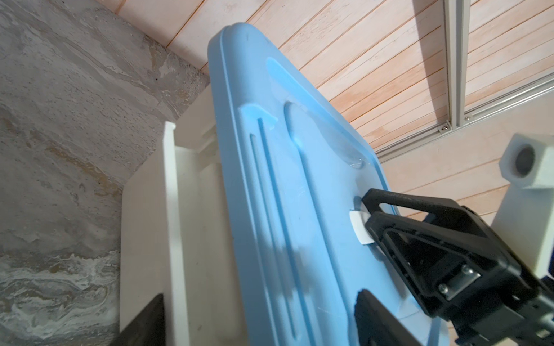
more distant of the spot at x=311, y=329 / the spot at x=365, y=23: spot at x=365, y=23
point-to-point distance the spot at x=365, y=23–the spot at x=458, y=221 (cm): 35.1
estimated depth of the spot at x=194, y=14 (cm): 32.9
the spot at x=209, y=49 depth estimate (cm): 12.7
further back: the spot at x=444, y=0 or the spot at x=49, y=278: spot at x=444, y=0
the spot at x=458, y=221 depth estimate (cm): 21.8
